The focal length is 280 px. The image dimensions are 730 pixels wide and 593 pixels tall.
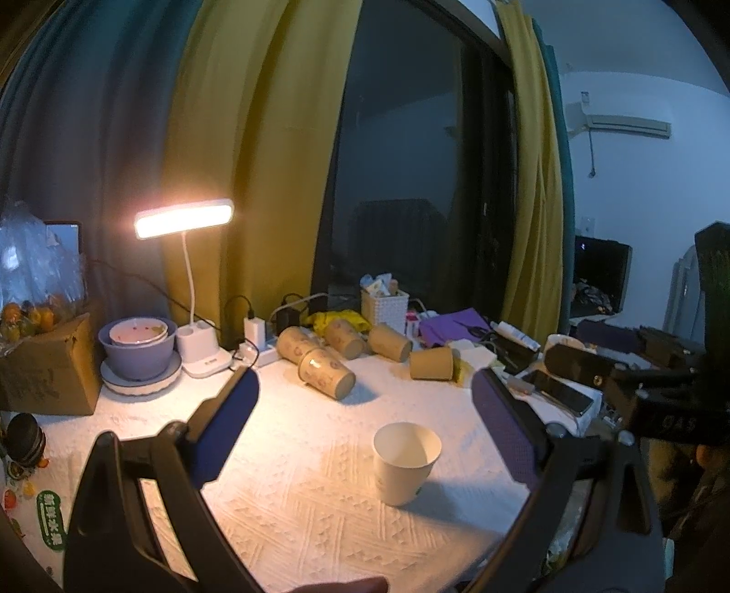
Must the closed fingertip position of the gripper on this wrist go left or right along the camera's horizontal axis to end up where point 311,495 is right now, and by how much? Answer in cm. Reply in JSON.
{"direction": "left", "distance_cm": 5.8}

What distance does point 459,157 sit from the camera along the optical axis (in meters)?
1.222

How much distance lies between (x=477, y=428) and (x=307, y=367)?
0.304 meters

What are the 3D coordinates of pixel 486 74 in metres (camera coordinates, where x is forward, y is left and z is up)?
(1.018, -0.649, 1.166)

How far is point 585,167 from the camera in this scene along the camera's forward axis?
1.517 m

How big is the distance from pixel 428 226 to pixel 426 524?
1.053m

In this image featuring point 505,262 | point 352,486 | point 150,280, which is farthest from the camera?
point 505,262

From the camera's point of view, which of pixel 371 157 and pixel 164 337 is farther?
pixel 371 157

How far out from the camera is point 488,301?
4.124 feet

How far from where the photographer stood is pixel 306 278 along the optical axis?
67.1 centimetres

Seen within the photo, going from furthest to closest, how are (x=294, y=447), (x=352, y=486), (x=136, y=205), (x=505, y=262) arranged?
(x=505, y=262) > (x=136, y=205) > (x=294, y=447) > (x=352, y=486)

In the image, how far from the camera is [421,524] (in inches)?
8.63

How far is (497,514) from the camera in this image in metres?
0.219

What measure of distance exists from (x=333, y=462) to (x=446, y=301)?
1.140 meters

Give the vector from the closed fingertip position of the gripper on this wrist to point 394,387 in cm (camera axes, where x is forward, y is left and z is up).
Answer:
(37.4, -6.0, -14.0)

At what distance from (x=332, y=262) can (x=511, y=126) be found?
1173mm

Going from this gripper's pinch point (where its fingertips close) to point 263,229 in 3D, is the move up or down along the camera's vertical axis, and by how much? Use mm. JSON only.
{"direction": "up", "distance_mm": 175}

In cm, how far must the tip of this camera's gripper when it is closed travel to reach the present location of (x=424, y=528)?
23.6

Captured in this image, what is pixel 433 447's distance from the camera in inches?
10.24

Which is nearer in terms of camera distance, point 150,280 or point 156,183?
point 156,183

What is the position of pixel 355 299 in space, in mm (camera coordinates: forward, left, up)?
(809, 21, -12)

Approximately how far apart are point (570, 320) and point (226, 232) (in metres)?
1.382

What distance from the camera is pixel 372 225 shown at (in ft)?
2.862

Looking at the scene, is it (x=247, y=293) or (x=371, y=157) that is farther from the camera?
(x=371, y=157)

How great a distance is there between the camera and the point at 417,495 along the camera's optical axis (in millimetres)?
262

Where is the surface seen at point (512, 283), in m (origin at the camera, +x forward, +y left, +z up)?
(1.161, -0.689, 0.055)

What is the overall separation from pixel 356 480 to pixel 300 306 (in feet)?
1.540
